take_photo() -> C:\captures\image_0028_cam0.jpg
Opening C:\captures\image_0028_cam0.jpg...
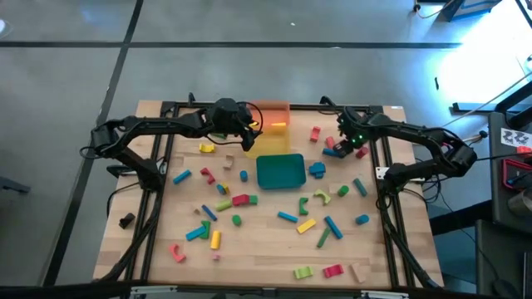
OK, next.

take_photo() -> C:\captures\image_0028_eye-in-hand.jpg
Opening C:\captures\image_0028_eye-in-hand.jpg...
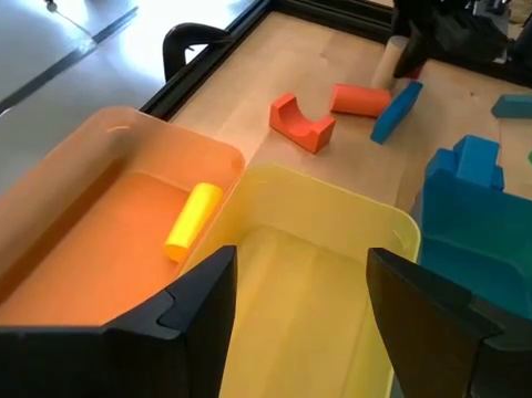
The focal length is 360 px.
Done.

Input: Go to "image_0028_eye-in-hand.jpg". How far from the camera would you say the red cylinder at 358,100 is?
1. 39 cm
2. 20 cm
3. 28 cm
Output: 1
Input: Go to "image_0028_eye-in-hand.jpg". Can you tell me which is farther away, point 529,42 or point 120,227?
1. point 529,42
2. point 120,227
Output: 1
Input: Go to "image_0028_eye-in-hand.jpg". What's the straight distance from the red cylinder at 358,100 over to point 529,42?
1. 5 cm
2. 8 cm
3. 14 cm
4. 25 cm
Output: 4
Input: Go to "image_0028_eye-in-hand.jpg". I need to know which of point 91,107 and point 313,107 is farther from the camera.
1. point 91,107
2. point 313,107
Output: 1
